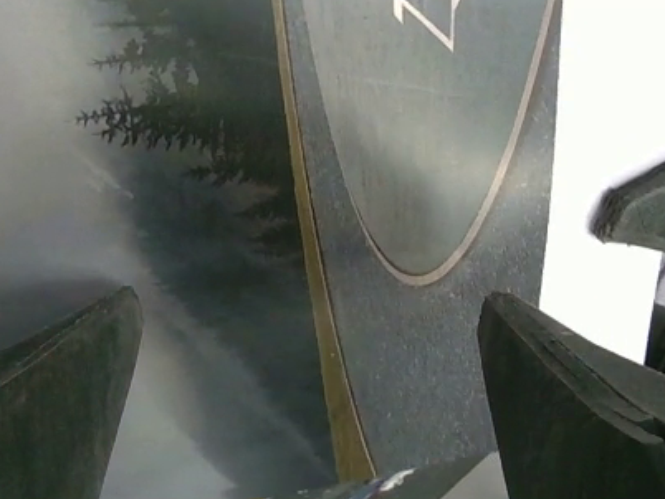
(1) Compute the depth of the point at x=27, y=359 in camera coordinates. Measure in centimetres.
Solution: 10.1
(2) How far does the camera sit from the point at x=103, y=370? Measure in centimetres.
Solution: 12.6
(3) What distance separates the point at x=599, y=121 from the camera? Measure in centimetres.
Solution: 16.2
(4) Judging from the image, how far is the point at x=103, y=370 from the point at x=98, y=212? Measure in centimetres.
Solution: 4.9
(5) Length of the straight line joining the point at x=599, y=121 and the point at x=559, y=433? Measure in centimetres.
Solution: 9.3
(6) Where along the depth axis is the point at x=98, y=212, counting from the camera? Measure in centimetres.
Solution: 16.0
